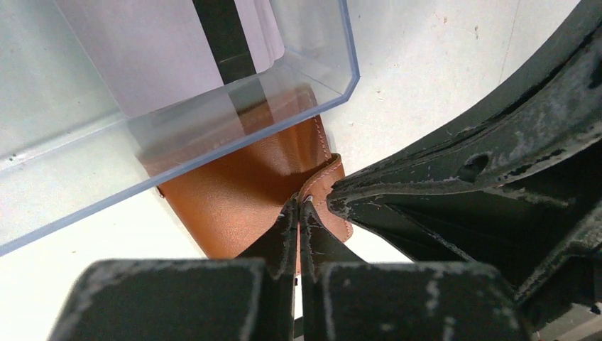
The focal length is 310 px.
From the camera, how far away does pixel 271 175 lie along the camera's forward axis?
0.491ft

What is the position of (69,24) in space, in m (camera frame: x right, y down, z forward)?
(-0.067, -0.042, 0.087)

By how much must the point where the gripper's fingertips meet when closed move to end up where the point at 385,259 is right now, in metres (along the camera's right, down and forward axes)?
(0.067, 0.051, 0.093)

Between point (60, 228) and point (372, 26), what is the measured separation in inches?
6.58

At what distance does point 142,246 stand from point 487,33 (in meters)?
0.22

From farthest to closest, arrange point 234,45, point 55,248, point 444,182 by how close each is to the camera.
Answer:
point 55,248 > point 234,45 > point 444,182

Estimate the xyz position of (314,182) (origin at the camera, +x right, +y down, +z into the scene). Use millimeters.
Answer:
(6, 6, 157)

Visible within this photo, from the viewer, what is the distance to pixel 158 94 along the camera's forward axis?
104 millimetres

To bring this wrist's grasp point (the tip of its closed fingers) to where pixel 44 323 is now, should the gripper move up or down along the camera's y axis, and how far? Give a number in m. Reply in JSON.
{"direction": "down", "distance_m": 0.056}

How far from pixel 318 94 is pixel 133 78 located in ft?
0.27

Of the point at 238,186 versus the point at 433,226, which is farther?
the point at 238,186

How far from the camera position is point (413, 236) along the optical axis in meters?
0.12

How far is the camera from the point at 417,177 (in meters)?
0.10

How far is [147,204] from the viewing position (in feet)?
0.46

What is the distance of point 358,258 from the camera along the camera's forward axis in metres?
0.08

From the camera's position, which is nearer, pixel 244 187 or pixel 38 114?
pixel 38 114

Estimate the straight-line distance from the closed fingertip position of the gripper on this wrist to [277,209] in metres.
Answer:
0.01

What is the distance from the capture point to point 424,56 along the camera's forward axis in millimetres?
165

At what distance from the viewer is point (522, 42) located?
0.19m

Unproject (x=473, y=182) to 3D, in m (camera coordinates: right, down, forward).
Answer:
(0.043, 0.003, 0.077)

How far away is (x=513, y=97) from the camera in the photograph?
8.1cm

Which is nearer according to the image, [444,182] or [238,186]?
[444,182]

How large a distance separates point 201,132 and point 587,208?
0.13m

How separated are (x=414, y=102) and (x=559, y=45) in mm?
104

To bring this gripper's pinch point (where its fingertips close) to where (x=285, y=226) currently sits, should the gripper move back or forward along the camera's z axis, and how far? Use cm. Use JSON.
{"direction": "back", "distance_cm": 4.1}

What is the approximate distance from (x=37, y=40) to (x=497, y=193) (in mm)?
145

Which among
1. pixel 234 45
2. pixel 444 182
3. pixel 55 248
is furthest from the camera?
pixel 55 248
